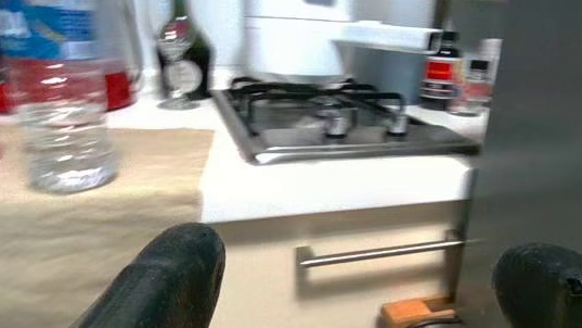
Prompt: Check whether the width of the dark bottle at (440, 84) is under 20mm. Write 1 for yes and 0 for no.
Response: 0

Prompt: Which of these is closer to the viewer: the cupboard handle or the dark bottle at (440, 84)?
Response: the cupboard handle

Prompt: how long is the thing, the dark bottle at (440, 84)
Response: 141mm

